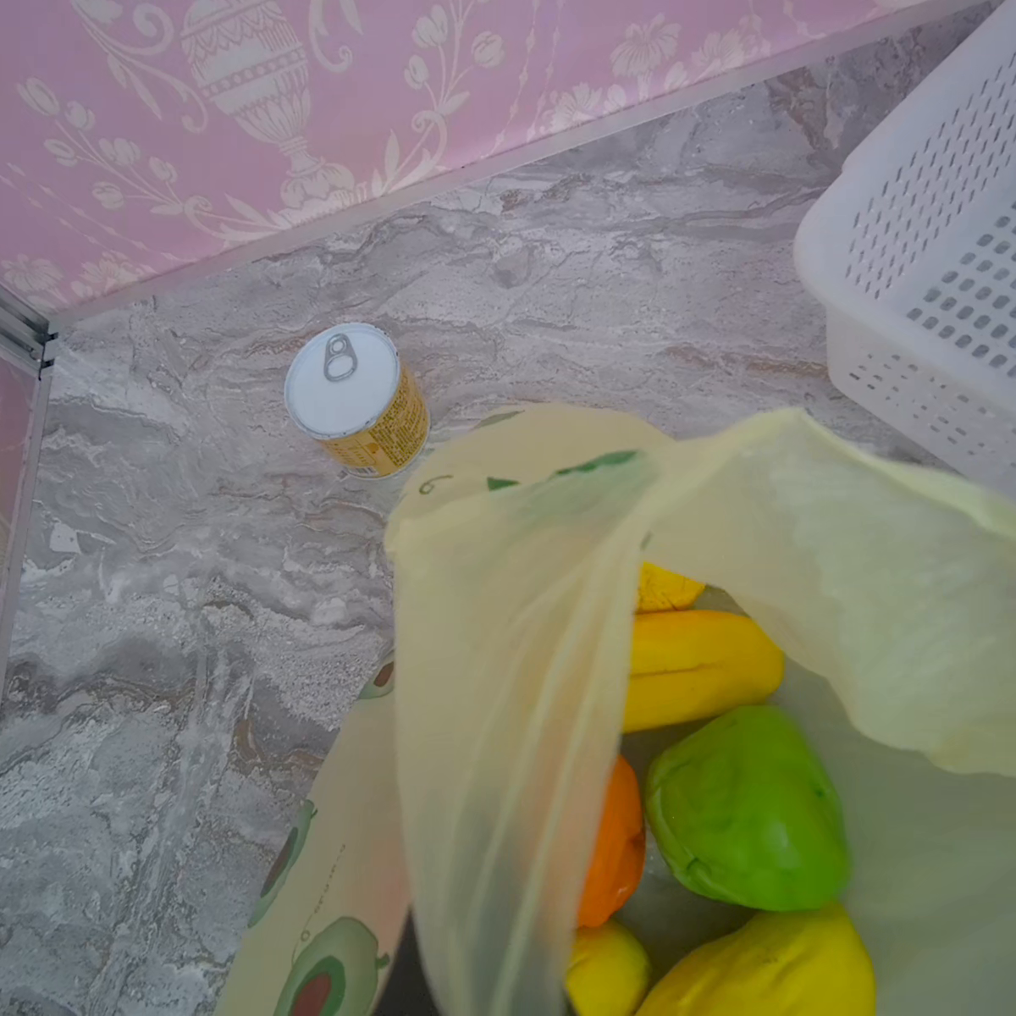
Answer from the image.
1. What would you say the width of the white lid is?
Approx. 2.9 inches
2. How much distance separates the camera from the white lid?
Approx. 13.7 inches
